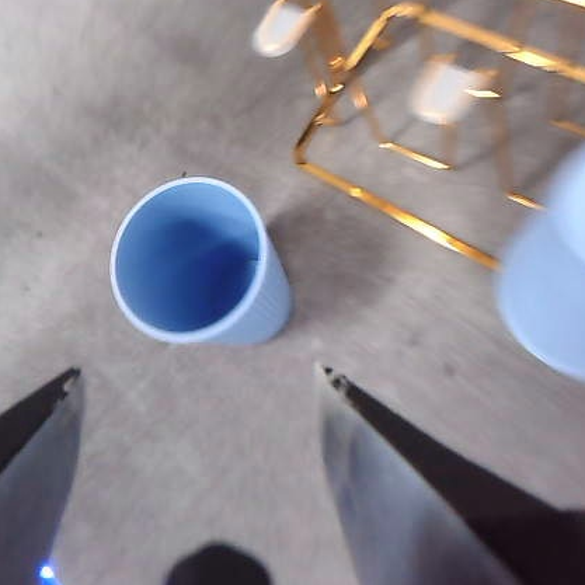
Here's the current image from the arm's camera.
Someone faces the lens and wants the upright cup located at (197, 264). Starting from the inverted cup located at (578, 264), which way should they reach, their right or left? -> right
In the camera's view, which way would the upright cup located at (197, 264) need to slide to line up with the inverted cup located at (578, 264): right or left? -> right
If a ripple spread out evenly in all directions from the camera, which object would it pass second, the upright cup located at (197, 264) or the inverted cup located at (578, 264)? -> the upright cup
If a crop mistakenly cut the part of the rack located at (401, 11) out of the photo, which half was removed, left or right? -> right
